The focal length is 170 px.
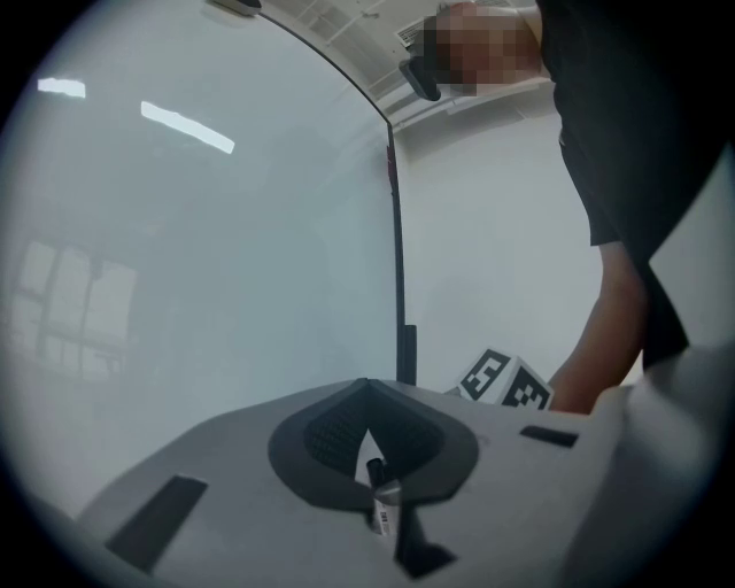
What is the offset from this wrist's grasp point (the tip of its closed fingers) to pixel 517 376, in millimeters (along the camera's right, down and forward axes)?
(114, 13, -3)

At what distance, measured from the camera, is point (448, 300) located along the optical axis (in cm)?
88.4

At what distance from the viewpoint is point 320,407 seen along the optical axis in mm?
67

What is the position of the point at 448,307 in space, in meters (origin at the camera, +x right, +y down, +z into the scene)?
(0.437, 0.070, 0.877)

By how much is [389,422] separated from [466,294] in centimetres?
91.2

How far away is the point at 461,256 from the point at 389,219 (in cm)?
44.7

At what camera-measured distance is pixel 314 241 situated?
1.700 ft

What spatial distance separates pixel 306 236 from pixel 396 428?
0.53 metres

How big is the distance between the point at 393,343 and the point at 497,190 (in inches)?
43.11

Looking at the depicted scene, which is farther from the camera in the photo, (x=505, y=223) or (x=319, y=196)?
(x=505, y=223)

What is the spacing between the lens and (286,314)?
1.408ft

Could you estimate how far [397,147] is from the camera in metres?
1.19

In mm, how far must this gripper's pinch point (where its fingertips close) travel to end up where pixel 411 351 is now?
151

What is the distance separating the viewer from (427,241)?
1034 mm

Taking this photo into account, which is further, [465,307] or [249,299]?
[465,307]

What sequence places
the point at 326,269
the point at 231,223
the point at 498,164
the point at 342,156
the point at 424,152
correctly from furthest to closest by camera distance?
the point at 424,152
the point at 498,164
the point at 342,156
the point at 326,269
the point at 231,223

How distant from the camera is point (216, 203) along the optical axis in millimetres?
306

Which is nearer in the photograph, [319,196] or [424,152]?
[319,196]

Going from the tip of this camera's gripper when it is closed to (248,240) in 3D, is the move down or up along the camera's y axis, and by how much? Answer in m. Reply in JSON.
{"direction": "up", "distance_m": 0.186}

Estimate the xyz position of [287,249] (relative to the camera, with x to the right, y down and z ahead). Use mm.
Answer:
(-220, -124, 449)

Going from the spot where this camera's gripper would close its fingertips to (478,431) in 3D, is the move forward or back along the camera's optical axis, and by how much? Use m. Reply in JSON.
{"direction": "back", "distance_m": 0.068}

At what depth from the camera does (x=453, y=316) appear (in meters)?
0.85

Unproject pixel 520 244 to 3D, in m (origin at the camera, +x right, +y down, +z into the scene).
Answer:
(0.793, -0.260, 0.702)

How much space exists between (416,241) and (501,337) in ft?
2.46

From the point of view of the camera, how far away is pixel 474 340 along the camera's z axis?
29.96 inches

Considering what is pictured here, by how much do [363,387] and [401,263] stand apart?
214mm

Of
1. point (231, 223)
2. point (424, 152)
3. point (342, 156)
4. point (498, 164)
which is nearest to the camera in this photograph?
point (231, 223)
